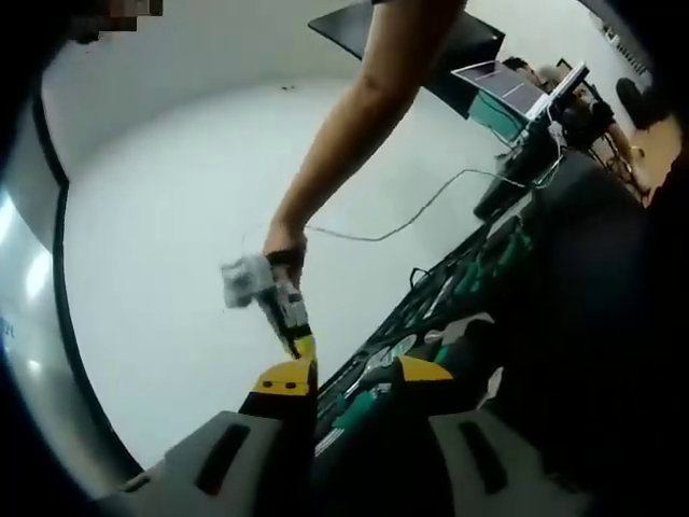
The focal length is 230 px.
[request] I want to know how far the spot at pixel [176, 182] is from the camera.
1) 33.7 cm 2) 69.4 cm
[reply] 2
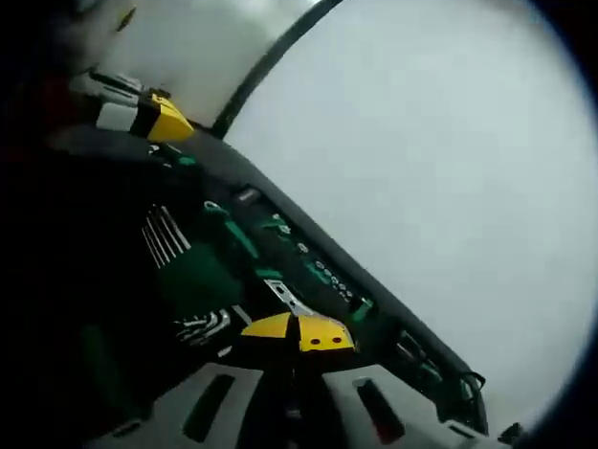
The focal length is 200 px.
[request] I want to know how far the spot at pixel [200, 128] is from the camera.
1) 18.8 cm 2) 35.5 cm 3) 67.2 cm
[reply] 3
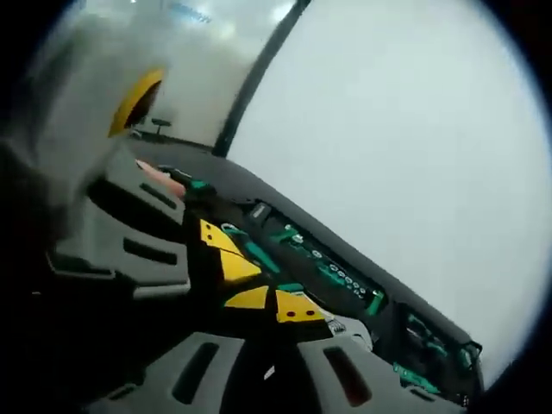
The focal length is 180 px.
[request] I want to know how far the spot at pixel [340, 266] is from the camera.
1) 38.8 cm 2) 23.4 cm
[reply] 2
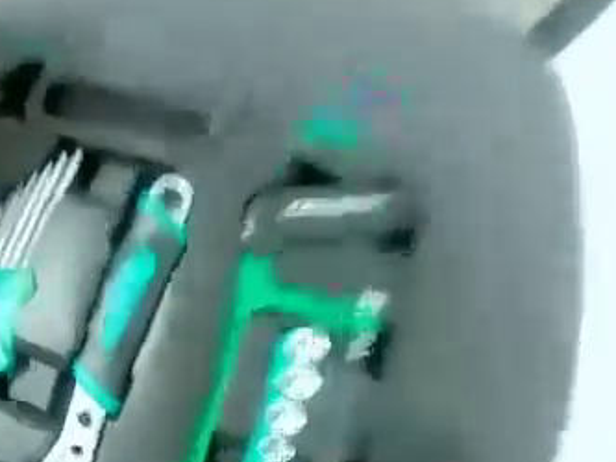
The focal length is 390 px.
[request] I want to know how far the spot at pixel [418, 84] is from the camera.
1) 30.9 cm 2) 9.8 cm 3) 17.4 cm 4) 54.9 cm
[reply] 1
